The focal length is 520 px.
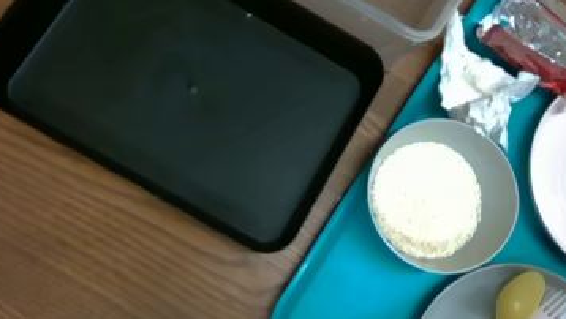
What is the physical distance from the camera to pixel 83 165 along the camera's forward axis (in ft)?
1.39

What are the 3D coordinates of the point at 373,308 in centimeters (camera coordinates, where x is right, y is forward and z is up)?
(7.4, 40.9, -12.2)

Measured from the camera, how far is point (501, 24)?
451mm

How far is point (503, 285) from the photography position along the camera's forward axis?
41.1cm

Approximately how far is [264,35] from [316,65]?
5.2cm

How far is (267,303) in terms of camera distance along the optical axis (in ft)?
1.34

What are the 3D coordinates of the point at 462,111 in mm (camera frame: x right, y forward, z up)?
(146, 407, 39)

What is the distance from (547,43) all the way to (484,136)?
4.30 inches

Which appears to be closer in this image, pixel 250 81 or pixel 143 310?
pixel 143 310

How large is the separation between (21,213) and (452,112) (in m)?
0.35

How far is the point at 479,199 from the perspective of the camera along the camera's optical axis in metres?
0.42

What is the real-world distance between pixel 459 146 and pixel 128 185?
270 millimetres

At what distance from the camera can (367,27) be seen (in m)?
0.38

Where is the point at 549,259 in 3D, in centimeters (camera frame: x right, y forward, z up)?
(23.2, 42.3, -8.7)

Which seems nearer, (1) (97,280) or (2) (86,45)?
(1) (97,280)

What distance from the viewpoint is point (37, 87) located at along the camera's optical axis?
17.01 inches

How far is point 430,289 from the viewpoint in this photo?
1.357 feet

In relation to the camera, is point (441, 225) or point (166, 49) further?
point (166, 49)

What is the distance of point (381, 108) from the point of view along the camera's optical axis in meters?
0.45

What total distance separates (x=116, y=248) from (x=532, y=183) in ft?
1.13

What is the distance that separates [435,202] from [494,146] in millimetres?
66
